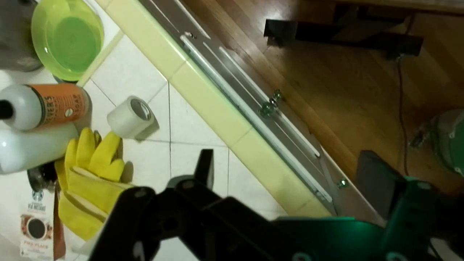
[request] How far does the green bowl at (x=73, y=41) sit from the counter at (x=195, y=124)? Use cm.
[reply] 39.3 centimeters
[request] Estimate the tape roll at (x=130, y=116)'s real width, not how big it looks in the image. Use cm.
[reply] 7.3 centimeters
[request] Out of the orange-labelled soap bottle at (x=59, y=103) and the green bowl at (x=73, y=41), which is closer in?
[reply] the orange-labelled soap bottle
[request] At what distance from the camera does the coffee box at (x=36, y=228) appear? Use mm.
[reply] 552 millimeters
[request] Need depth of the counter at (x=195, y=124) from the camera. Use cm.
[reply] 46.4 centimeters
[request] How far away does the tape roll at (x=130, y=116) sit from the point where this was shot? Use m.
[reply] 0.427 meters
